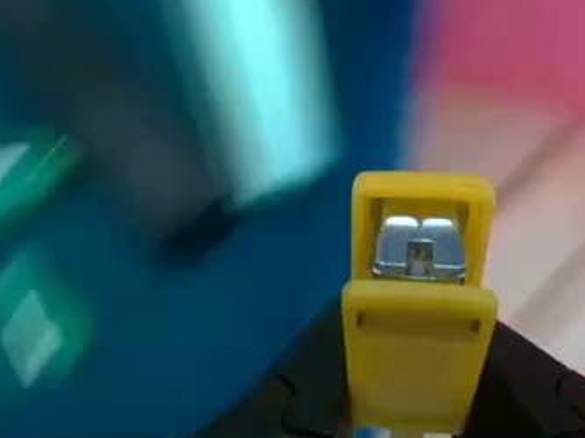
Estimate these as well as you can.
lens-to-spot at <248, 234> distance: 22.7 centimetres
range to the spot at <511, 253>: 25.2 centimetres
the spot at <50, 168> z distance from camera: 20.6 centimetres
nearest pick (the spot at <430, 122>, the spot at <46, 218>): The spot at <46, 218>
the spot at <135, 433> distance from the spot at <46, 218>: 8.5 centimetres
